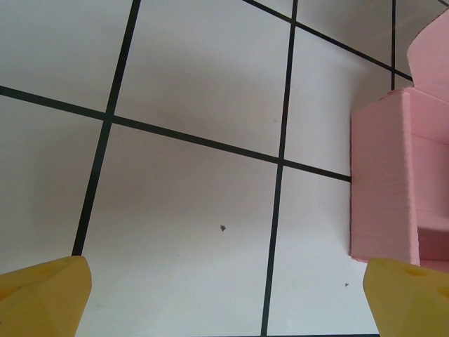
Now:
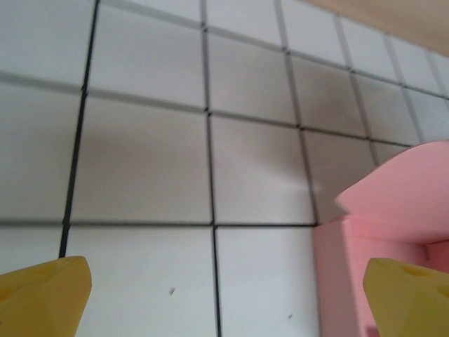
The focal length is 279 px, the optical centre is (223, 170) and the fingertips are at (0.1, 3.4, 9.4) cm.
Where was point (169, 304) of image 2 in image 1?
[217, 243]
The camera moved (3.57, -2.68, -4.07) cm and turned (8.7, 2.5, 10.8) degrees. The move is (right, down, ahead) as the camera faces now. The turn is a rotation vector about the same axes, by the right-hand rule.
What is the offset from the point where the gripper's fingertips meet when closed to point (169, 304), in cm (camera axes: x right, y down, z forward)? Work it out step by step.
Same point in image 1: (217, 243)
Lens distortion: small
With the camera's turn undone = (217, 243) rotated by (-8.7, -2.5, -10.8) degrees = (223, 291)
Parallax in x = 223 - 169 = 54 px
Pixels from centre = 223 - 223 = 0 px
Depth = (focal length × move right - pixels from centre × move ahead) / parallax = (279 × 3.57 - 0 × (-4.07)) / 54 = (996.03 - 0) / 54 = 996.03 / 54 = 18.4 cm
Right of the camera = (x - centre x) × depth / focal length = (169 - 223) × 18.4 / 279 = -3.6 cm
Down from the camera = (y - centre y) × depth / focal length = (304 - 170) × 18.4 / 279 = 8.8 cm
Offset = (right, down, depth) - fingertips = (-3.6, 8.8, 18.4) - (0.1, 3.4, 9.4) = (-3.7, 5.4, 9.0) cm
If I closed now, would that point be between the fingertips? no
